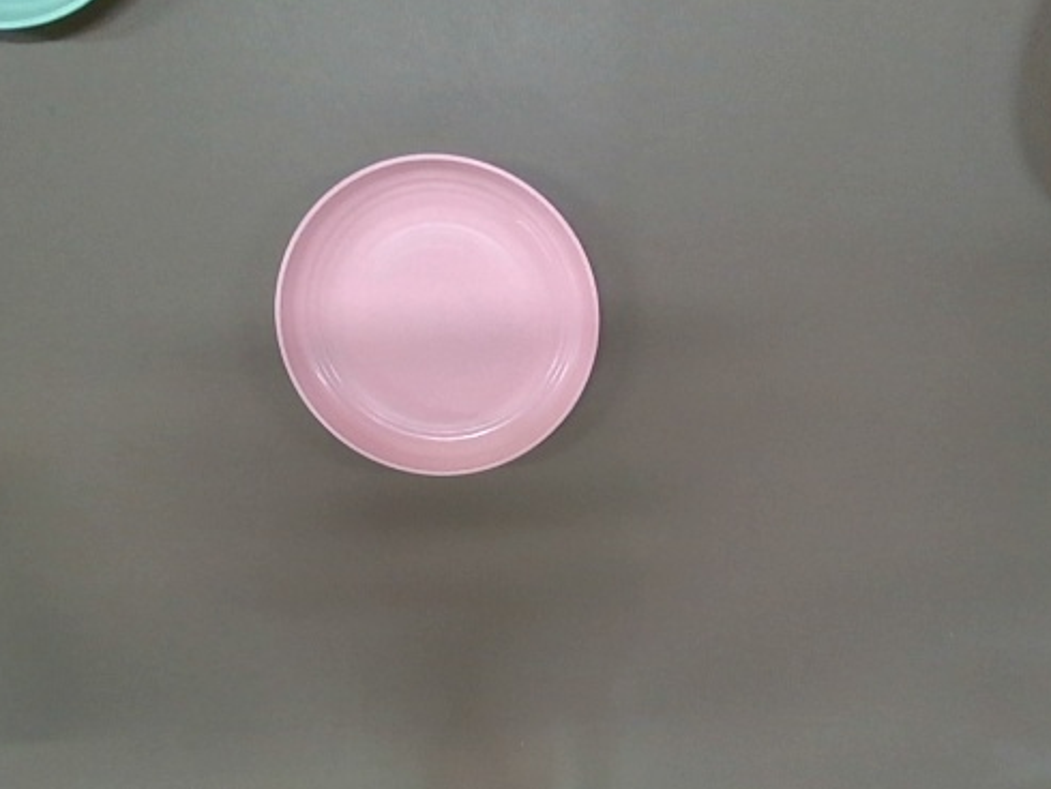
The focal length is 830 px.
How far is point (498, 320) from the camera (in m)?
0.53
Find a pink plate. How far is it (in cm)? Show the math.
Pixel: (438, 314)
Edge pixels: (275, 315), (599, 315)
Size in the image = 599 − 275 = 324 px
True size ≈ 19.9 cm
Depth = focal length × true size / size in the image = 830 × 19.9 / 324 = 51.0 cm
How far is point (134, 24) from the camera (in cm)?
46.0
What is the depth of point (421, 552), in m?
0.60
